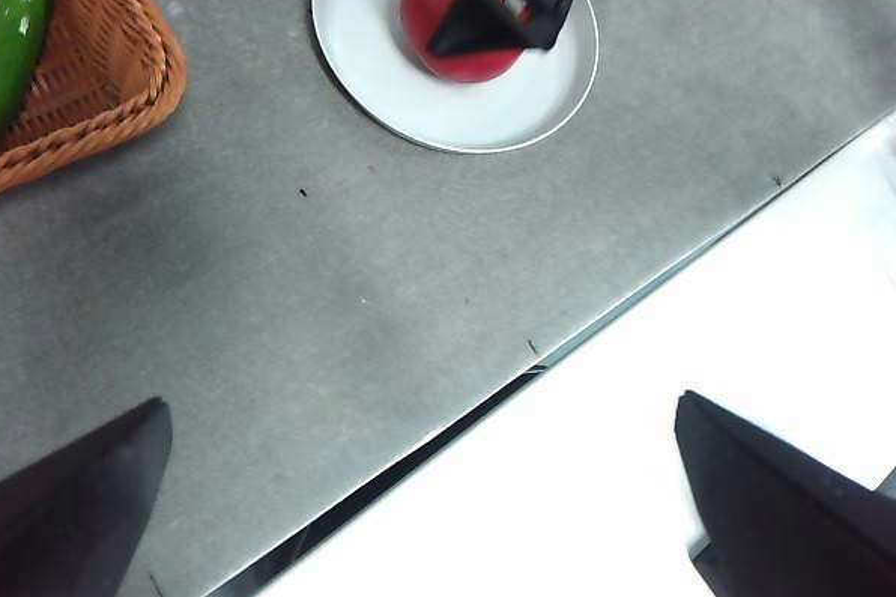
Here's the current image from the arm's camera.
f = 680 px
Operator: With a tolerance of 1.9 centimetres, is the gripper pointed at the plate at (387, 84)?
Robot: no
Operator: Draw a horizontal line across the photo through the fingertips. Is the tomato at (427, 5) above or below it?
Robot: above
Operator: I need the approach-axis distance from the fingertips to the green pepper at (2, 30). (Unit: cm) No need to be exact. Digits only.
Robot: 25
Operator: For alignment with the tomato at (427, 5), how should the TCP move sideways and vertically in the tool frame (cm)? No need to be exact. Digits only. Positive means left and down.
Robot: [+0, -6]
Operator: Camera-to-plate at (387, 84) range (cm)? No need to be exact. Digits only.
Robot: 42
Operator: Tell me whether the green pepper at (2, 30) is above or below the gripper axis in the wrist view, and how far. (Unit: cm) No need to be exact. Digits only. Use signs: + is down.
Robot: -5
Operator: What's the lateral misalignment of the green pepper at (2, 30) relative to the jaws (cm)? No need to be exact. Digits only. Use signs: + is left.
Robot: +21
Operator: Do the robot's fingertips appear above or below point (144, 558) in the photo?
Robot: above
